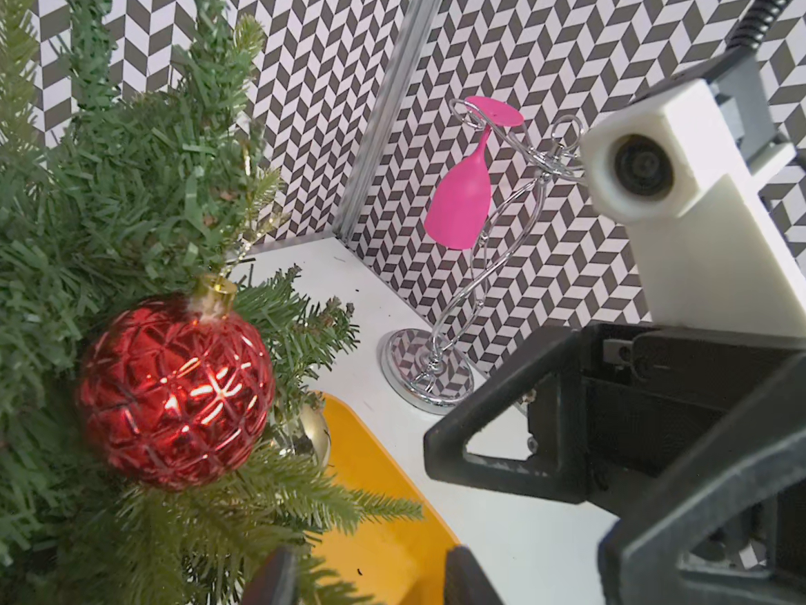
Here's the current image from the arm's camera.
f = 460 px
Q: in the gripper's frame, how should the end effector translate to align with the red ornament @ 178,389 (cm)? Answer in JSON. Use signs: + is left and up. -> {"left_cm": 4.1, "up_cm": 1.3}
